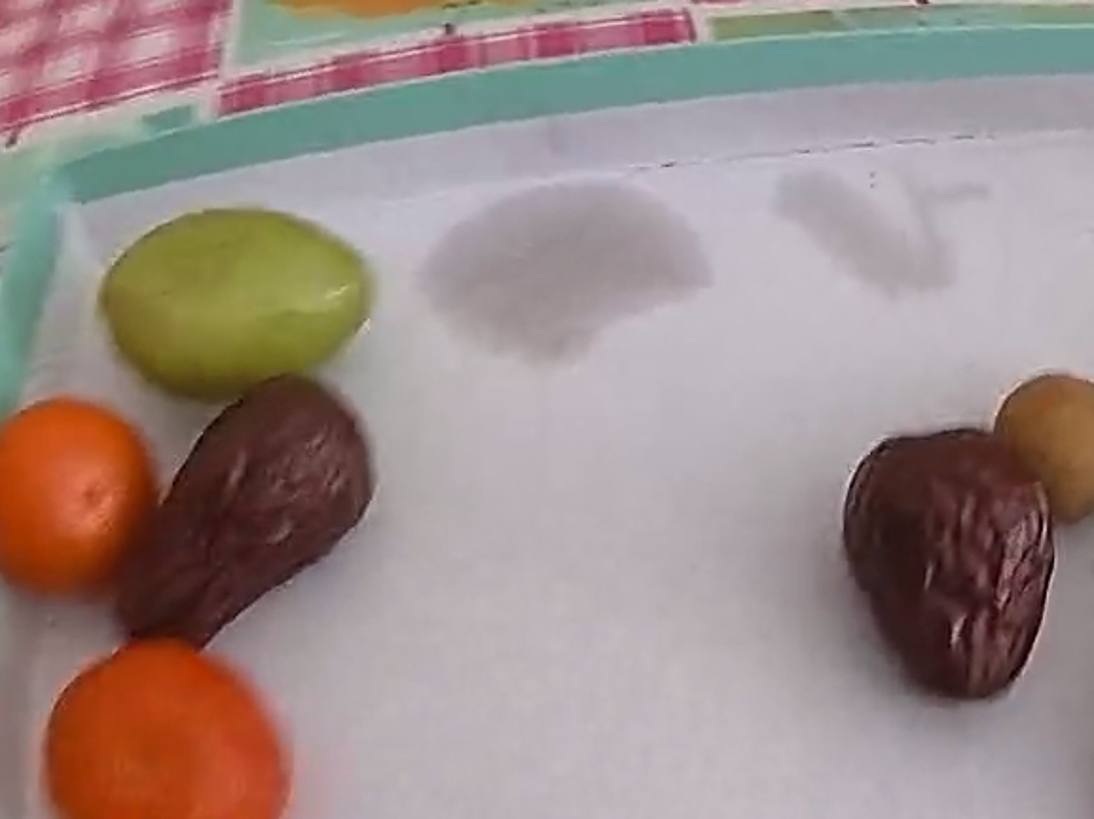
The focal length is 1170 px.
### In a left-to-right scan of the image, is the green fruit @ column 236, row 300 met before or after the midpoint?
Before.

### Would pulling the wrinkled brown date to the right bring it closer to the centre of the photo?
Yes.

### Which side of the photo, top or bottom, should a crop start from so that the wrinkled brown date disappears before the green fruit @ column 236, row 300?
Bottom.

